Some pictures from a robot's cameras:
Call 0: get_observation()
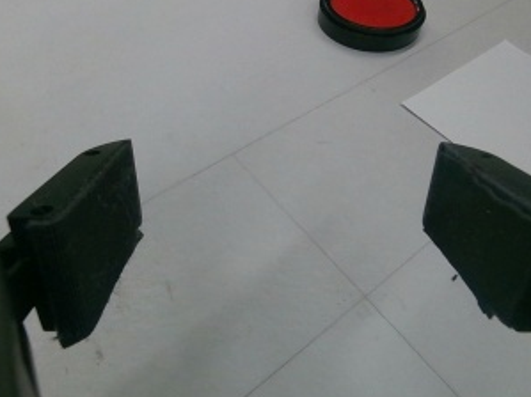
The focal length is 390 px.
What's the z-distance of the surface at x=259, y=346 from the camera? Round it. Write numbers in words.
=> Five inches
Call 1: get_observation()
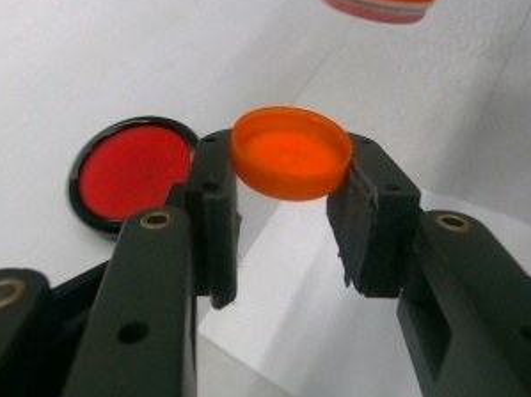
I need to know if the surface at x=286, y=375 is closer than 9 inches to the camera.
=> Yes
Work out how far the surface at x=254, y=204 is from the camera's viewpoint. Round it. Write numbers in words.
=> Seven inches
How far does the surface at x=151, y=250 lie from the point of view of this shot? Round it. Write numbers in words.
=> Three inches
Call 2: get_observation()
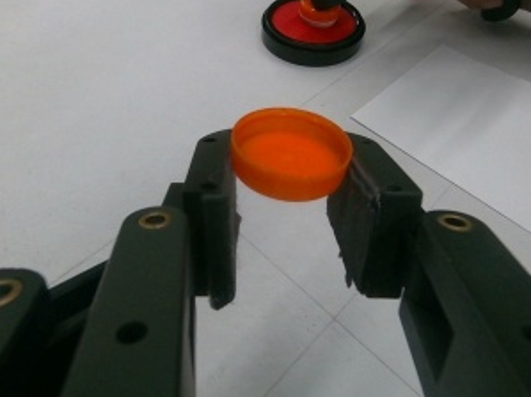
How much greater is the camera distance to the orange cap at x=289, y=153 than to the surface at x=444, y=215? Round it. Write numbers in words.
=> One inch
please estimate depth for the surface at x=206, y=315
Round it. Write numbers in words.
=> Six inches
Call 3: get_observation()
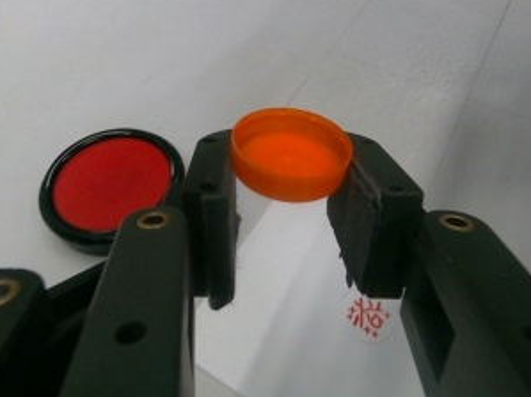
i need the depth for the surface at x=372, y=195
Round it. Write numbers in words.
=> Three inches
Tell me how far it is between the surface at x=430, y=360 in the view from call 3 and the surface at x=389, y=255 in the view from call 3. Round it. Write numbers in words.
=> One inch
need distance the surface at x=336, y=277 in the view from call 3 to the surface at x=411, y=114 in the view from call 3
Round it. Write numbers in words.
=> Five inches
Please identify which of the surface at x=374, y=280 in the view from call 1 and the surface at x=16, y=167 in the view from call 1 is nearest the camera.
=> The surface at x=374, y=280 in the view from call 1
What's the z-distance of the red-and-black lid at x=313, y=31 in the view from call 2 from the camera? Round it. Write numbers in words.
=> Ten inches
